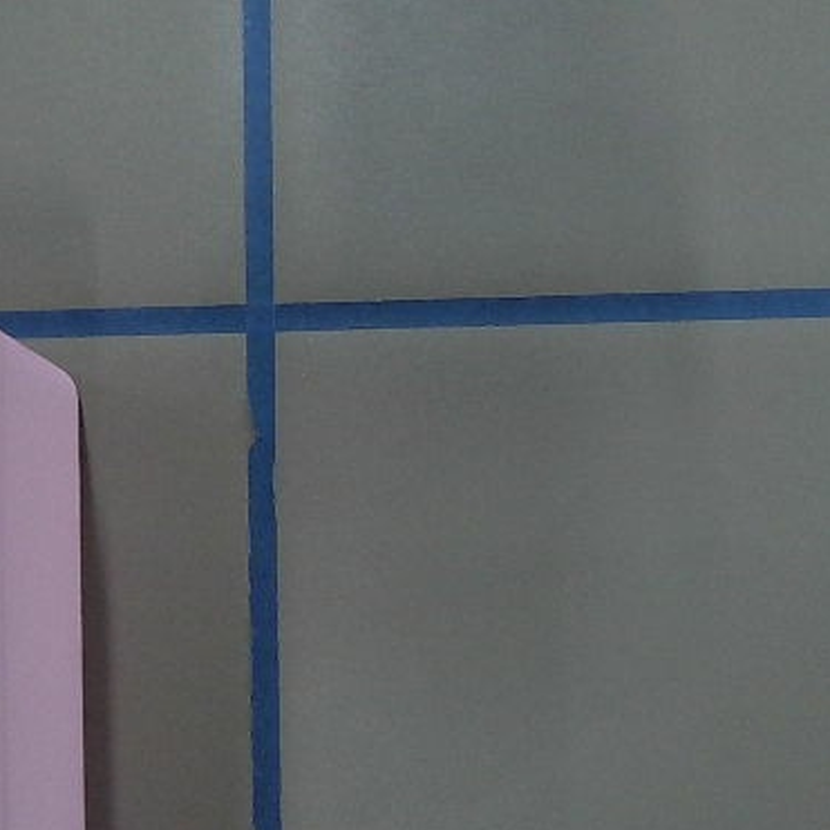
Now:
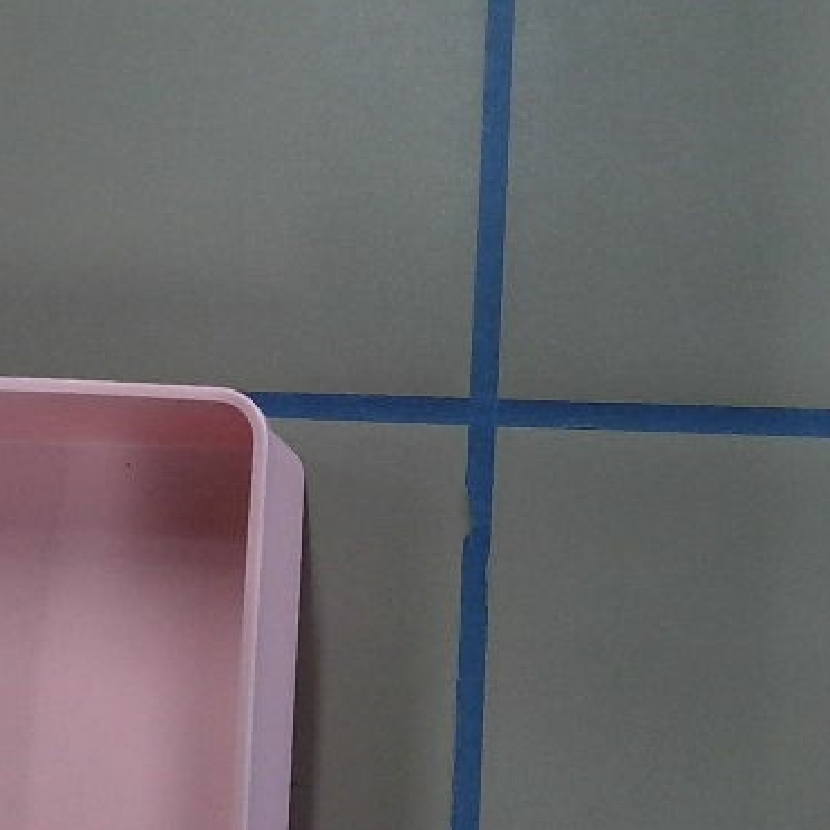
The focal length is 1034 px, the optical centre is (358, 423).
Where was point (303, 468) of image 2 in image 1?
[74, 388]
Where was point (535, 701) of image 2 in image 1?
[331, 610]
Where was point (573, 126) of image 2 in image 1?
[337, 15]
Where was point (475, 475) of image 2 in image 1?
[256, 384]
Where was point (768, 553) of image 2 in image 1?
[552, 442]
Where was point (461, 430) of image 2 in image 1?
[239, 339]
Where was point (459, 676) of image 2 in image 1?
[252, 592]
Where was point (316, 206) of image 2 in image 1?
[72, 111]
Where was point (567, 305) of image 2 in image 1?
[340, 202]
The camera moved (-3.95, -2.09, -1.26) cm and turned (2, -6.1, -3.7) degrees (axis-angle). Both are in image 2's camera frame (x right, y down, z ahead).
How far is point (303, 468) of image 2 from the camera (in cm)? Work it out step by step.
Match in image 1: (74, 388)
Lens distortion: small
Without the rotation = (74, 388) rotated by (-2, 6.1, 3.7) degrees = (191, 410)
Disparity in x = 191 - 303 = -112 px
Pixels from centre = 191 - 358 = -167 px
Depth = (focal length · move right - pixels from centre · move ahead) / disparity = (1034 · (-3.95) - (-167) · (-1.26)) / (-112) = (-4084.3 - 210.42) / (-112) = -4294.72 / (-112) = 38.3 cm
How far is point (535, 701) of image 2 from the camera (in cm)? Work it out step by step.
Match in image 1: (331, 610)
Lens distortion: small
Without the rotation = (331, 610) rotated by (-2, 6.1, 3.7) degrees = (428, 649)
Disparity in x = 428 - 535 = -107 px
Pixels from centre = 428 - 358 = 70 px
Depth = (focal length · move right - pixels from centre · move ahead) / disparity = (1034 · (-3.95) - 70 · (-1.26)) / (-107) = (-4084.3 - (-88.2)) / (-107) = -3996.1 / (-107) = 37.3 cm
